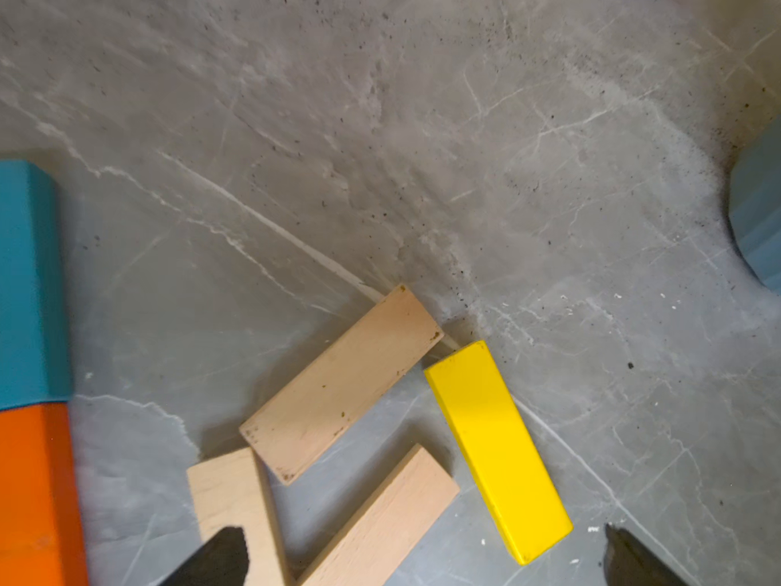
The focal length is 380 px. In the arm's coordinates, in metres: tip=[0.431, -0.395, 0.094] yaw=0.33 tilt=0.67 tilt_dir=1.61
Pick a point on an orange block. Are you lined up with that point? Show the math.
Orange block: pixel (14, 464)
Going straight down, the gripper lands at: (382, 489)
Gap right in the image ~ -0.132 m
Gap up in the image ~ 0.015 m
Image right, in the arm's axes = (cos(yaw), sin(yaw)) = (cos(0.33), sin(0.33)) = (0.946, 0.324)
Image up, in the arm's axes = (-sin(yaw), cos(yaw)) = (-0.324, 0.946)
Move = gap right * image right + gap up * image up = -0.132 * (0.946, 0.324) + 0.015 * (-0.324, 0.946) = (-0.130, -0.029) m
Target = tip + move = (0.431, -0.395) + (-0.130, -0.029) = (0.301, -0.424) m
Length of the move = sqrt((-0.130)**2 + (-0.029)**2) = 0.133 m
Lined up (within 0.02 m)? 0.133 >= 0.02, so no
